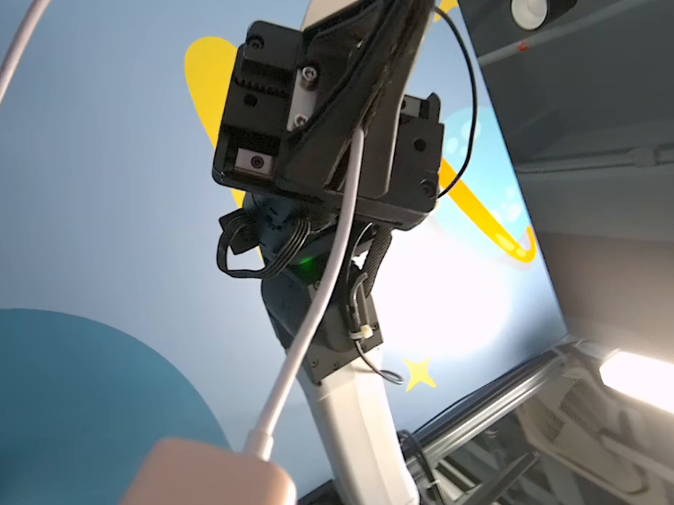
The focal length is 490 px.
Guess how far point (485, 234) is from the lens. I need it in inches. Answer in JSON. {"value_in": 32.1}
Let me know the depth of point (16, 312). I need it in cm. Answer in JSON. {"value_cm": 55.4}
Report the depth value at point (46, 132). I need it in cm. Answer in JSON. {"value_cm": 54.2}
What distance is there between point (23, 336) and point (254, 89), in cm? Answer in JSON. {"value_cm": 52.6}
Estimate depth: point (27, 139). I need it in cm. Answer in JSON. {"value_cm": 53.5}
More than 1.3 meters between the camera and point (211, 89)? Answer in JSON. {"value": false}
